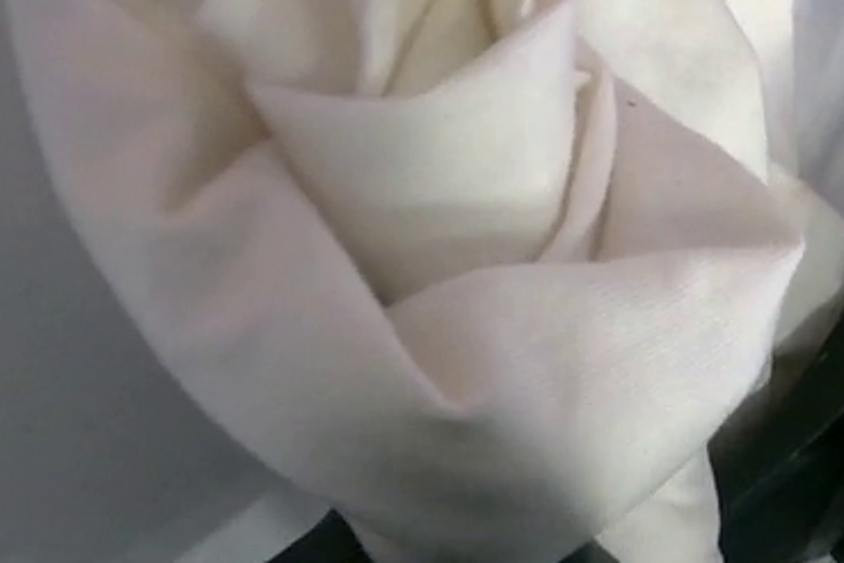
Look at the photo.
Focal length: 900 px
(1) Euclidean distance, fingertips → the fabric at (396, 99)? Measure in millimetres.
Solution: 72 millimeters.
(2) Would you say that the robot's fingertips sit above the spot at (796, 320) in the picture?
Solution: No.
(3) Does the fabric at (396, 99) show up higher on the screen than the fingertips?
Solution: Yes.
